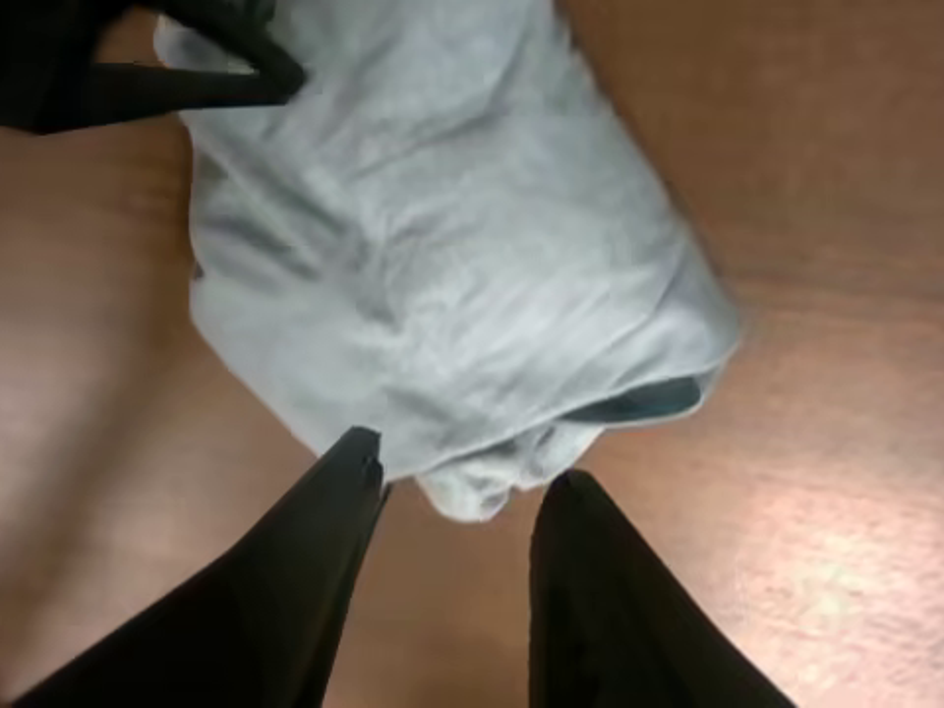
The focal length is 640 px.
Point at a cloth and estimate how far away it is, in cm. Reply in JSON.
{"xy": [461, 297], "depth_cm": 24.6}
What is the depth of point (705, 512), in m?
0.28
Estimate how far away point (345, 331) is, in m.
0.26
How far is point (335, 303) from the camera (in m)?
0.26
